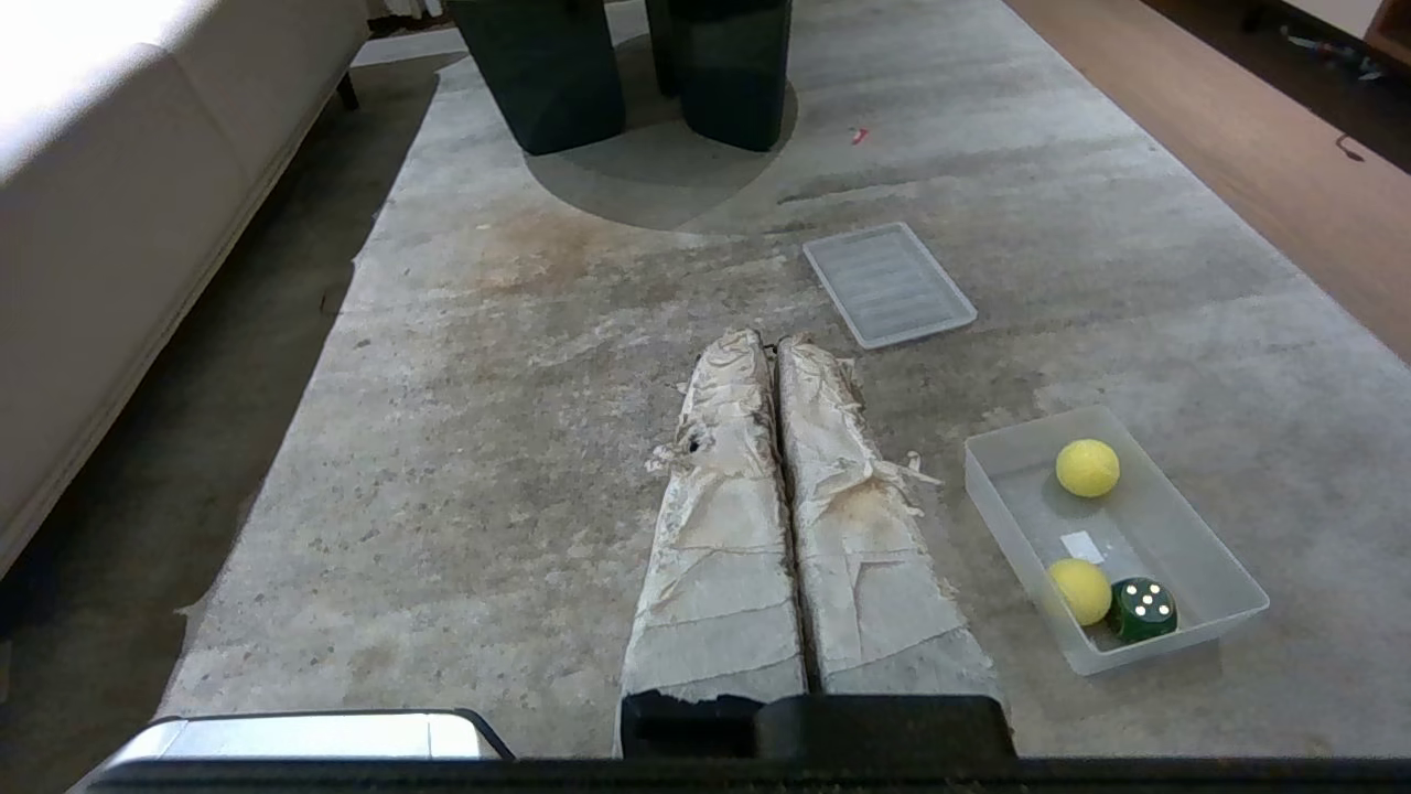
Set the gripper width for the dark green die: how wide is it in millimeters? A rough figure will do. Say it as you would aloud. sixty-four millimetres
